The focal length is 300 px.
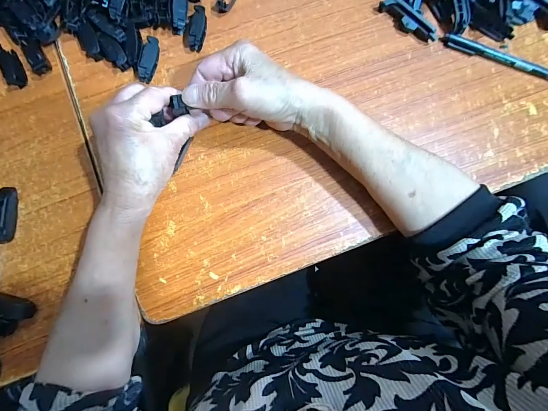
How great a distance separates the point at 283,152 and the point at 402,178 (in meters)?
0.123

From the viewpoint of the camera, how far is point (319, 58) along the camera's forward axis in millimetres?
348

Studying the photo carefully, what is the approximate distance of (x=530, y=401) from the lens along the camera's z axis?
19.2cm

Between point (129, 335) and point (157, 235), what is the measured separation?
96mm

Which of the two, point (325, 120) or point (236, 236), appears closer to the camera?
point (325, 120)

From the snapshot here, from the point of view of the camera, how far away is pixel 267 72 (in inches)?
9.84

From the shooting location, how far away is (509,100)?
1.201 ft

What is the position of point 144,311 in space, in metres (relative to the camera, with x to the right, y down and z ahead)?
(-0.134, 0.107, 0.296)

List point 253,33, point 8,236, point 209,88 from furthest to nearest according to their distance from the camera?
1. point 253,33
2. point 8,236
3. point 209,88

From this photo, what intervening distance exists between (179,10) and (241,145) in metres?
0.170

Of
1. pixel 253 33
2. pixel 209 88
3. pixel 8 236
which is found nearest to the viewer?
pixel 209 88

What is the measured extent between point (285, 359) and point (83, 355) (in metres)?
0.181

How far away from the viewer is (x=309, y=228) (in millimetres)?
325

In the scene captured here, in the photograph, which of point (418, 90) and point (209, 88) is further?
point (418, 90)

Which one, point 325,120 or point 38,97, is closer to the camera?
point 325,120

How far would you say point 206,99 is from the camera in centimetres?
26.0

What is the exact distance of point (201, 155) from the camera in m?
0.318

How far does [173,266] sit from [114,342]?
83 mm

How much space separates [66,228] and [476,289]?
397mm

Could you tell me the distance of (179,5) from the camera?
319 mm

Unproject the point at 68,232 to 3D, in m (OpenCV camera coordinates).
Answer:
(-0.219, 0.029, 0.298)

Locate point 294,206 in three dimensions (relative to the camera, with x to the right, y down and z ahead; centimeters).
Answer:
(2.0, 0.1, 32.5)

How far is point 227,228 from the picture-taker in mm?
314
